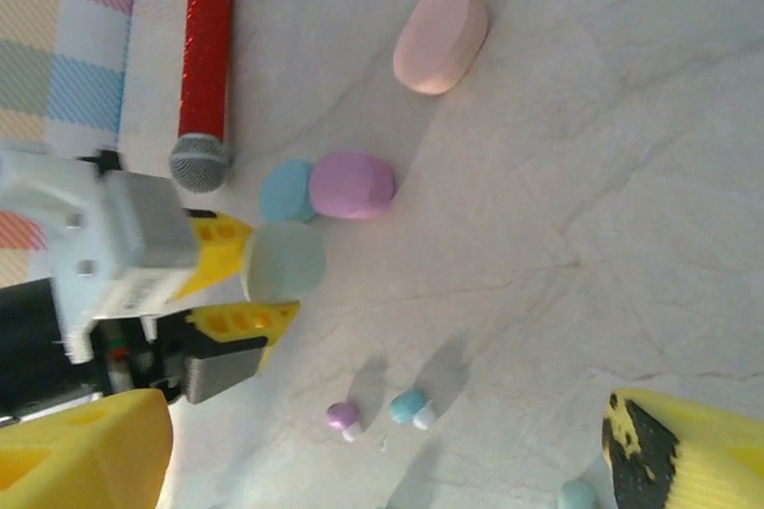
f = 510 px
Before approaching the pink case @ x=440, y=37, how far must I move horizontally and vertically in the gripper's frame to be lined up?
right 3.0 cm, then up 4.2 cm

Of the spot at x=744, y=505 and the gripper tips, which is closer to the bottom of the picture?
the spot at x=744, y=505

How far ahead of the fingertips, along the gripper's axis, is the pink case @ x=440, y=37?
21.7 cm

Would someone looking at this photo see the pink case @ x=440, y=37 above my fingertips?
yes

